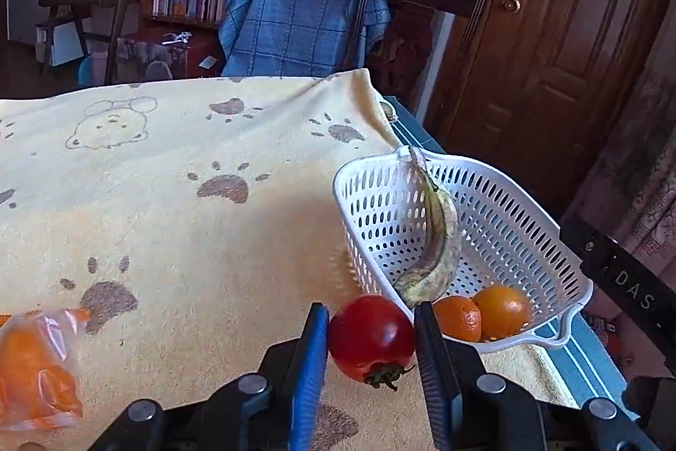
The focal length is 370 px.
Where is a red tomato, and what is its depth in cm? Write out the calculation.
Location: (372, 339)
Endpoints: (348, 377), (396, 305)
Size in the image = √((396 − 348)² + (377 − 305)²) = 87 px
Actual size ≈ 2.8 cm
Depth = focal length × actual size / size in the image = 370 × 2.8 / 87 = 11.9 cm
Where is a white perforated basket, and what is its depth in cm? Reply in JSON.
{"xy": [502, 217], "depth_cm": 30.8}
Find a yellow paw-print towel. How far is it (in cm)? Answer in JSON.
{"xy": [145, 193], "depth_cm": 27.9}
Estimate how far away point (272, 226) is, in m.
0.293
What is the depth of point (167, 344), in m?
0.196
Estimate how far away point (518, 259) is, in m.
0.293
